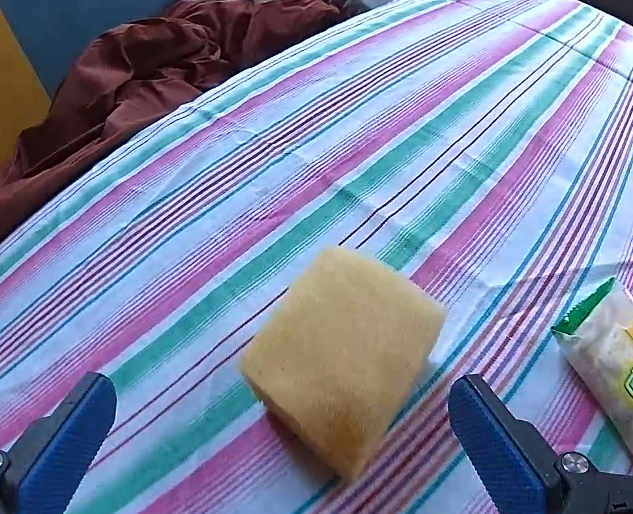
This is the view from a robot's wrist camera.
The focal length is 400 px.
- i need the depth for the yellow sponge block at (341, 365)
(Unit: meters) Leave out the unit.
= 0.130
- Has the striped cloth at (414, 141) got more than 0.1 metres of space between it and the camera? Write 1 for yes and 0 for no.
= 1
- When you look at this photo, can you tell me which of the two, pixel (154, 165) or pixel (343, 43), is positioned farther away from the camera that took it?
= pixel (343, 43)
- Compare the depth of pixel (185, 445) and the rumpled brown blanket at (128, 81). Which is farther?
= rumpled brown blanket at (128, 81)
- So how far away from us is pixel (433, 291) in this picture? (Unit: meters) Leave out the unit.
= 0.180
